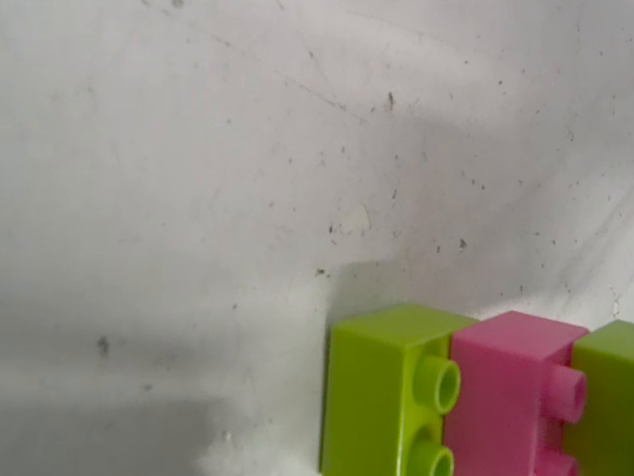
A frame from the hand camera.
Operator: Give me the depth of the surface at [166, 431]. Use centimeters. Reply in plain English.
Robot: Relative to the camera, the surface at [166, 431] sits at a depth of 9.5 cm.
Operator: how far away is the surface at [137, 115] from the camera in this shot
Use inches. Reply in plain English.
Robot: The surface at [137, 115] is at a depth of 3.2 in.
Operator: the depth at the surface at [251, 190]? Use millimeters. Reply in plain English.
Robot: From the viewpoint of this photo, the surface at [251, 190] is 100 mm away.
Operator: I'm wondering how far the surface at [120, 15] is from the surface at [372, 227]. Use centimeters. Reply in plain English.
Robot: distance from the surface at [372, 227] to the surface at [120, 15] is roughly 7.0 cm
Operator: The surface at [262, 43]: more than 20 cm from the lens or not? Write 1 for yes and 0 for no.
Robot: 0
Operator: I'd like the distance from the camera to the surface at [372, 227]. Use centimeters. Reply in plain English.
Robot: The z-distance from the camera to the surface at [372, 227] is 12.9 cm.
